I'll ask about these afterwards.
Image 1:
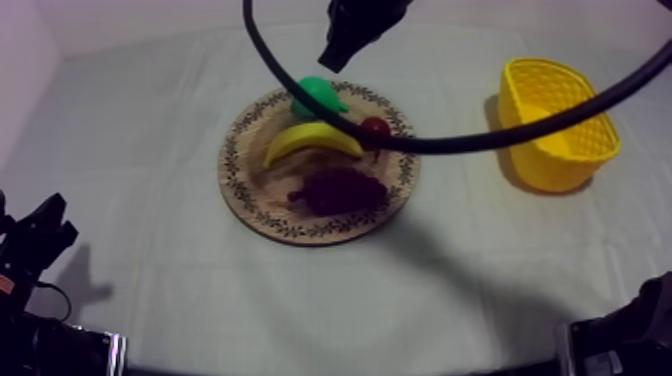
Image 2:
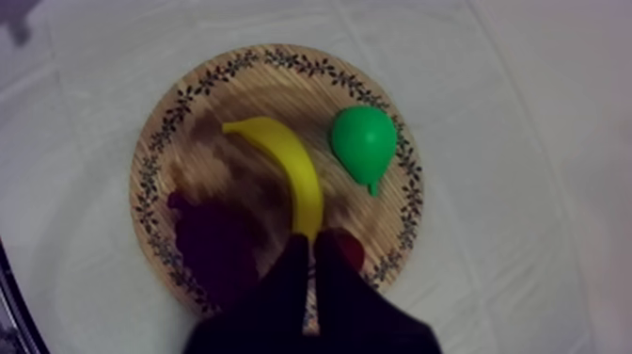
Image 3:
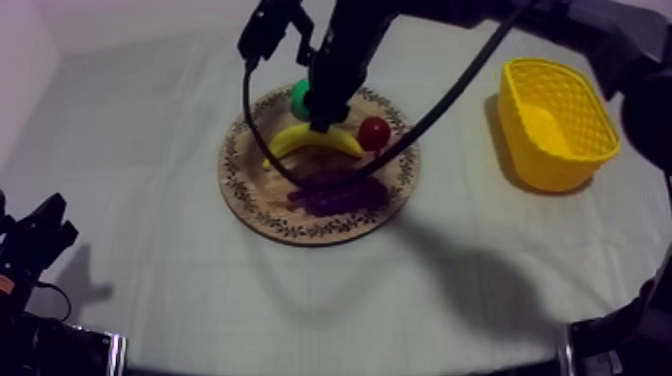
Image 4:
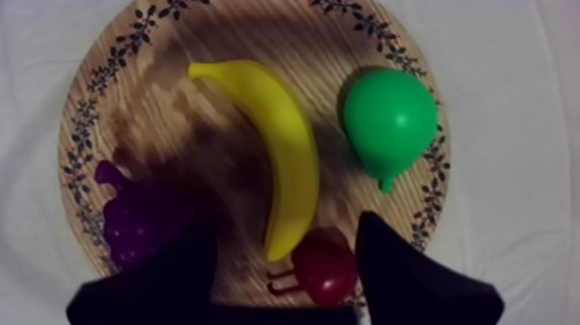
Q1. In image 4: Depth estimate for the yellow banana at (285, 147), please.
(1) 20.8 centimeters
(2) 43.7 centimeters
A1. (1) 20.8 centimeters

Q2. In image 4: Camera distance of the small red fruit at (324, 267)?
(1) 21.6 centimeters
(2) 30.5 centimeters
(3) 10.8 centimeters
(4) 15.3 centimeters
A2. (1) 21.6 centimeters

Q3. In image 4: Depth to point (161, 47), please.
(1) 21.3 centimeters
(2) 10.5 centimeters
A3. (1) 21.3 centimeters

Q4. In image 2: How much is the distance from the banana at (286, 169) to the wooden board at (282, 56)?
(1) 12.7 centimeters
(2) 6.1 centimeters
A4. (1) 12.7 centimeters

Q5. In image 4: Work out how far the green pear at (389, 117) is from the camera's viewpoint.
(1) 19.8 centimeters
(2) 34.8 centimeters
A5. (1) 19.8 centimeters

